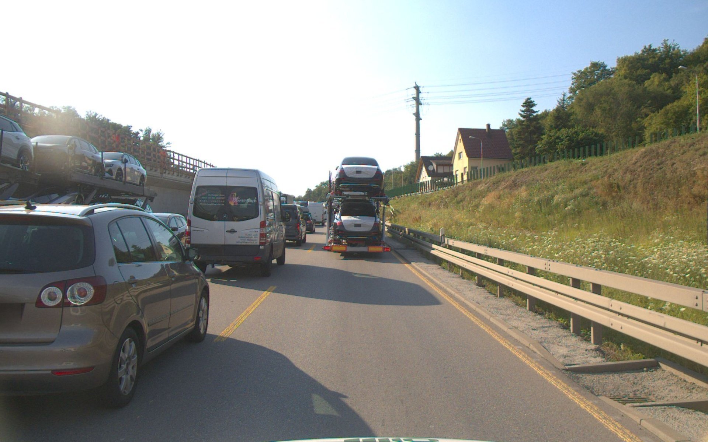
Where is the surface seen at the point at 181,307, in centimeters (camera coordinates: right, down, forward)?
(-183, 88, 609)

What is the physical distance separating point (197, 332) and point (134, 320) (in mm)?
2005

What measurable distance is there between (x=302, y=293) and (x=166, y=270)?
6.39 metres

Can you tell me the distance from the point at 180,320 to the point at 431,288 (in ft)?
25.7

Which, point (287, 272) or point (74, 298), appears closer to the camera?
point (74, 298)

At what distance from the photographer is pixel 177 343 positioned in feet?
22.3

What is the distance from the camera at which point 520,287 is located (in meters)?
9.82

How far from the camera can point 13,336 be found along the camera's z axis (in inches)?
148

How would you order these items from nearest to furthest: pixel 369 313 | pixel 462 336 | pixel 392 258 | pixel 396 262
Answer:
pixel 462 336 → pixel 369 313 → pixel 396 262 → pixel 392 258

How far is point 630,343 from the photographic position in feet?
23.3

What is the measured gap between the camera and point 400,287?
13439 millimetres

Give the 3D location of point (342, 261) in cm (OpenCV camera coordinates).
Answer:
(-63, 150, 2119)

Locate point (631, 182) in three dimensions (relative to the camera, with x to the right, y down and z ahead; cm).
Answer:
(1511, -187, 3315)

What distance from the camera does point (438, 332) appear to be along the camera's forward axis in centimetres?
830

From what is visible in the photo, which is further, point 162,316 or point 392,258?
point 392,258

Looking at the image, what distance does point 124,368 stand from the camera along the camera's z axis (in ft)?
15.2

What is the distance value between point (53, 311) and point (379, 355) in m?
3.81

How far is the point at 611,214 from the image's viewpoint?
3029cm

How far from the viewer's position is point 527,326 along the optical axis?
27.5 ft

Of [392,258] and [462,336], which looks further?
[392,258]

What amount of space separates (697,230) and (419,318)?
1558 centimetres

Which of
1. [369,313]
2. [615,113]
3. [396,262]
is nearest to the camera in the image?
[369,313]

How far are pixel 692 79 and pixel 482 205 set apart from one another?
2280 cm
